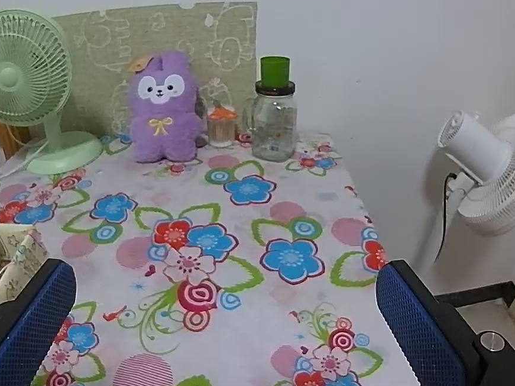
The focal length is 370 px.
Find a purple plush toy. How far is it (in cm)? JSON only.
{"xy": [163, 91], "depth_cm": 67.2}
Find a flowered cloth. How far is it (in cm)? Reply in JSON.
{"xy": [226, 371], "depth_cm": 30.1}
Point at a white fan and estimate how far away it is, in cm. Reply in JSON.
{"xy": [508, 163], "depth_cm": 58.1}
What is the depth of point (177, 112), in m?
0.668
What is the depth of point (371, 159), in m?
0.823
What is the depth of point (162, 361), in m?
0.312
